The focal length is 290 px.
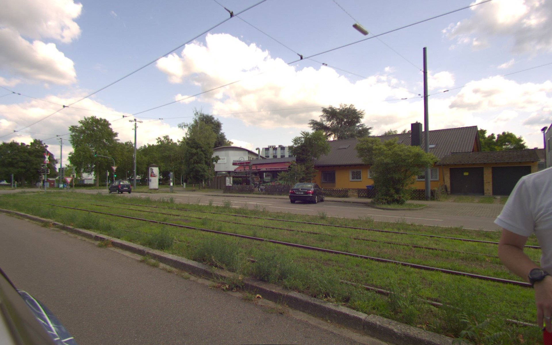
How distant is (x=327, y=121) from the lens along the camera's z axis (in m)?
62.3

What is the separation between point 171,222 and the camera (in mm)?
10198

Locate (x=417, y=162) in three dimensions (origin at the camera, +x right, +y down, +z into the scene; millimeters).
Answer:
(8291, -494, 16292)

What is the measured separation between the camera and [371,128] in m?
64.6

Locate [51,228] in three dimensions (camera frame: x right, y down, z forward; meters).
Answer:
(-6.77, 1.69, 8.80)

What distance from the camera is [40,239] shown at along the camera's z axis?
23.4ft

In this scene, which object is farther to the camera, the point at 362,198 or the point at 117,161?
the point at 117,161

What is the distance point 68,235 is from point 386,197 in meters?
16.5

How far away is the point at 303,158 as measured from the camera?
1274 inches

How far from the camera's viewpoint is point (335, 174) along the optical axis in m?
34.6

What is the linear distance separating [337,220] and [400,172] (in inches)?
366

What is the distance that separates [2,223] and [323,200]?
18.3m

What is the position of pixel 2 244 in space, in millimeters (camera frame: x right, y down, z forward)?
(-6263, 1649, 6671)

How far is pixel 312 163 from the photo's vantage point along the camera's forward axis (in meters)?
34.0

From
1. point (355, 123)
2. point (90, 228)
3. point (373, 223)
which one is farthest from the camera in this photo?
point (355, 123)

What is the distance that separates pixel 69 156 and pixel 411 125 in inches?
2897

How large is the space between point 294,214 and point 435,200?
43.2 ft

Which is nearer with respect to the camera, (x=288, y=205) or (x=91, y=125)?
(x=288, y=205)

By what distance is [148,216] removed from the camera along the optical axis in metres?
11.9

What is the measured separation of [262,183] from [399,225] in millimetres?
29955

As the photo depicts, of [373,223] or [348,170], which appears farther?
[348,170]

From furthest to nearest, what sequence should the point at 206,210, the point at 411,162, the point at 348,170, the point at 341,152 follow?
the point at 341,152 > the point at 348,170 > the point at 411,162 > the point at 206,210

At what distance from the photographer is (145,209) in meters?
15.4
